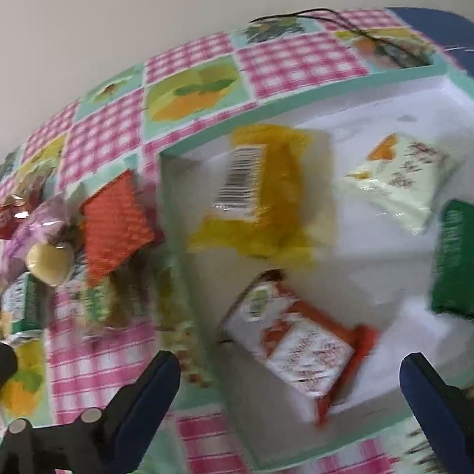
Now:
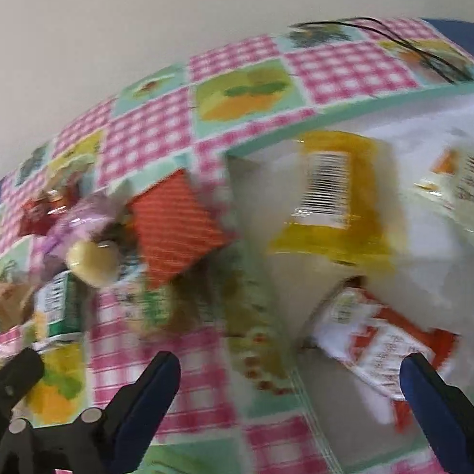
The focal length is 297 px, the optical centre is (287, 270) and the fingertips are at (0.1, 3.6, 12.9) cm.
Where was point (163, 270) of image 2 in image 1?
[101, 268]
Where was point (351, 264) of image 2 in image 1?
[266, 257]
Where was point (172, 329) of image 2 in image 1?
[110, 323]
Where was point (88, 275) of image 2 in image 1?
[45, 275]
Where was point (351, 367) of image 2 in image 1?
[264, 361]
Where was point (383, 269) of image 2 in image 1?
[304, 262]
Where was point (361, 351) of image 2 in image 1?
[275, 346]
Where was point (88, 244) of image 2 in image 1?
[45, 246]
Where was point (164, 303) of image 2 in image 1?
[102, 300]
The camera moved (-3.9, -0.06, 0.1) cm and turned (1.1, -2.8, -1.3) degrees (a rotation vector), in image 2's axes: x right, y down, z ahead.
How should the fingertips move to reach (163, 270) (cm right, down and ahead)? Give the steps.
Match in image 1: (101, 268)
Lens distortion: too large to triangulate
Estimated depth ≈ 17.9 cm
Right of the camera ≈ -8.0 cm
Down from the camera ≈ 0.0 cm
Offset = (right, down, depth) − fingertips = (-8.0, 0.0, 17.9) − (0.1, 3.6, 12.9) = (-8.1, -3.6, 5.0) cm
Would the fingertips close on that exact spot? no
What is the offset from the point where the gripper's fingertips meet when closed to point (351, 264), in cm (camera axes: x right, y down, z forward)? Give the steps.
Match in image 1: (266, 257)
Lens distortion: small
With the camera's turn undone = (266, 257) rotated by (-1.1, 2.8, 1.3) degrees = (281, 262)
Parallax in x = 281 − 351 = -70 px
Pixels from centre = 281 − 287 = -6 px
Depth = (focal length × move right − pixels from centre × move ahead) / parallax = (297 × (-3.9) − (-6) × 0.1) / (-70) = (-1158.3 − (-0.6)) / (-70) = -1157.7 / (-70) = 16.5 cm
Right of the camera = (x − centre x) × depth / focal length = (351 − 287) × 16.5 / 297 = 3.6 cm
Down from the camera = (y − centre y) × depth / focal length = (264 − 270) × 16.5 / 297 = -0.3 cm
Offset = (right, down, depth) − fingertips = (3.6, -0.3, 16.5) − (0.1, 3.6, 12.9) = (3.5, -3.9, 3.6) cm
Would the fingertips close on that exact spot? no
